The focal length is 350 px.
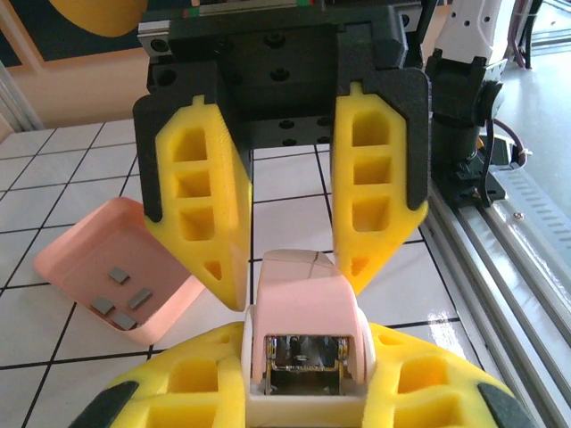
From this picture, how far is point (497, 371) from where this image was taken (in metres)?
0.295

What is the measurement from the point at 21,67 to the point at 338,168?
2.728 ft

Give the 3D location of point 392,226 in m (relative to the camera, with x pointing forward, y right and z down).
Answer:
(0.100, 0.031, 0.003)

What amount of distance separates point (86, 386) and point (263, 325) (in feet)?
1.106

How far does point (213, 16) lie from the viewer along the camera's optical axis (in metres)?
0.107

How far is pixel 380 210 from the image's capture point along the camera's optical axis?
10.4 cm

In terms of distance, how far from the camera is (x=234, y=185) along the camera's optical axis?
4.45 inches

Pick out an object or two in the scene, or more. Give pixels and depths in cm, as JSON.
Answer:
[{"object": "staples", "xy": [119, 276], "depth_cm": 40.4}, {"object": "salmon-pink tray", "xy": [80, 250], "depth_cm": 42.9}, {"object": "pale pink mini stapler", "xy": [303, 312], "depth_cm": 7.4}]

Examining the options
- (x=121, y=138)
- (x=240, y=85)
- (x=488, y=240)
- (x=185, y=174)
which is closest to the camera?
(x=185, y=174)

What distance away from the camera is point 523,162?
1.577ft

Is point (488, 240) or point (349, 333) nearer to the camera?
point (349, 333)

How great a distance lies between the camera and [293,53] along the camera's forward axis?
113 millimetres

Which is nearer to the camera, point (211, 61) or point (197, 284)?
point (211, 61)

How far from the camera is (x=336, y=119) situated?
0.326ft

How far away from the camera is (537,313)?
0.328 metres

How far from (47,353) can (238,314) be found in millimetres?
195

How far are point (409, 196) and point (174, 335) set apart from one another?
0.316 m

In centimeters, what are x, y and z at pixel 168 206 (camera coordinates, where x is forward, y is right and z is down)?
(10.5, -3.4, -0.3)
